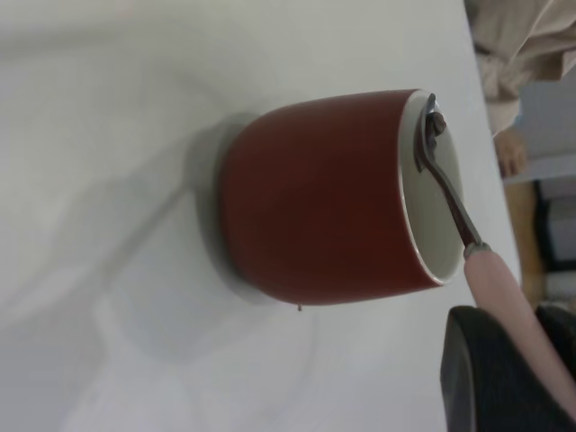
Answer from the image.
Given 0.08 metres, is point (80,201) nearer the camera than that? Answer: No
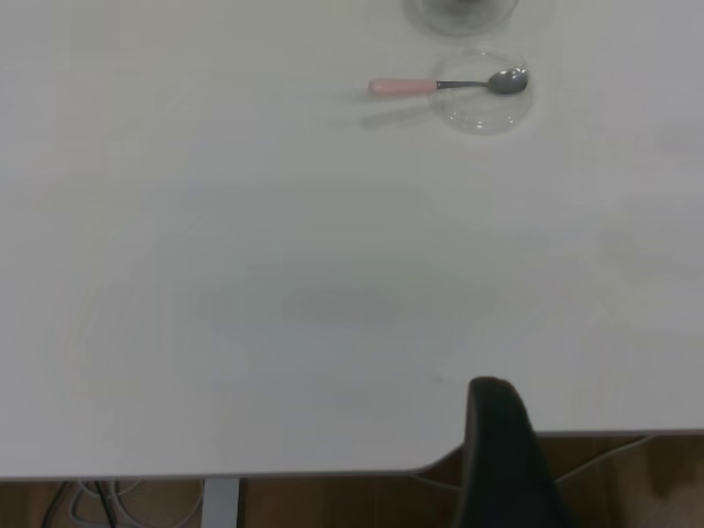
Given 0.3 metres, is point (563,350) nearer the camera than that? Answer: No
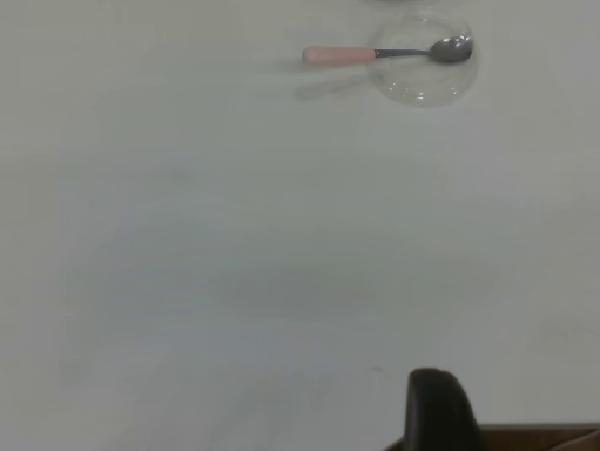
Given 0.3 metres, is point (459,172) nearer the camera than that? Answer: No
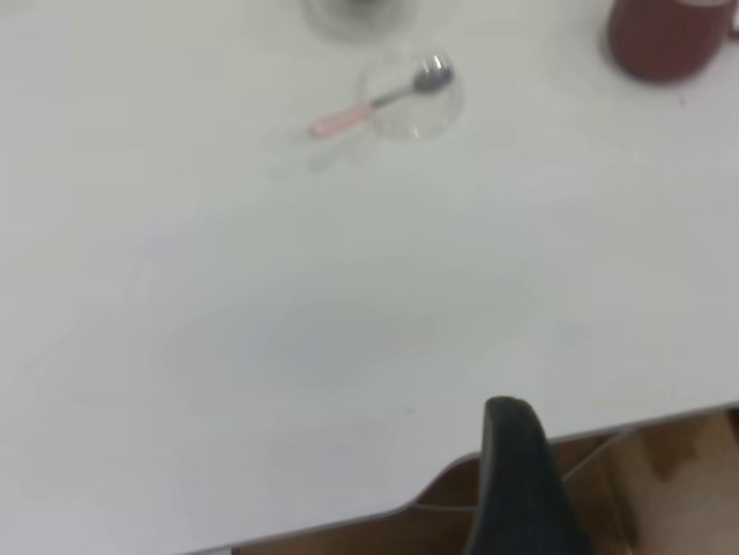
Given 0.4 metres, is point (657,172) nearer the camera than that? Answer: No
